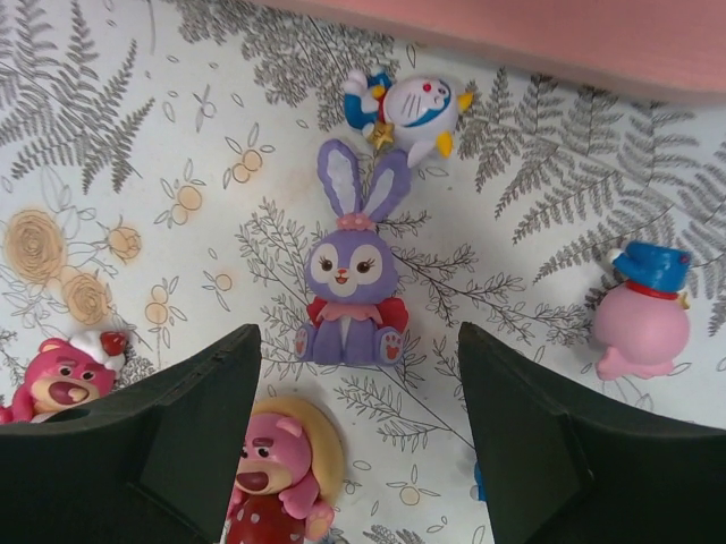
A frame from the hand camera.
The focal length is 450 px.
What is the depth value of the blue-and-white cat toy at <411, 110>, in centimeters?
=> 15.6 cm.
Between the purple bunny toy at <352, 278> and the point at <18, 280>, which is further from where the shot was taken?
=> The point at <18, 280>.
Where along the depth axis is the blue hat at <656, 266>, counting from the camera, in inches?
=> 5.9 in.
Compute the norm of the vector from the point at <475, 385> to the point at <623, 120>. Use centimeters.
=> 11.8 cm.
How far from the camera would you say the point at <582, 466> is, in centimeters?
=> 6.5 cm.
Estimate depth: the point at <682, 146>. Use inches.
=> 6.4 in.
